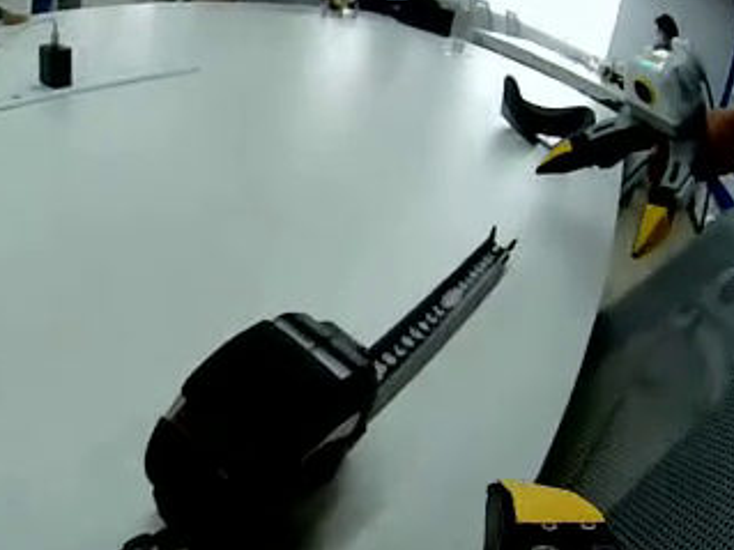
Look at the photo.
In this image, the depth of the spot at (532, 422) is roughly 28.4 centimeters.
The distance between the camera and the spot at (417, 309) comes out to 31.1 centimeters.
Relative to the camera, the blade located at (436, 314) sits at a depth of 31.1 centimeters.
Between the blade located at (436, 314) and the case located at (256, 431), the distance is 19.7 centimeters.
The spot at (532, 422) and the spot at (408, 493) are 10.4 centimeters apart.
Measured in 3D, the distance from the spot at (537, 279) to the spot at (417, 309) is 16.5 centimeters.
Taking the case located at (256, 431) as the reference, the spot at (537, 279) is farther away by 29.1 centimeters.
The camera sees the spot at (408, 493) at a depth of 22.2 centimeters.
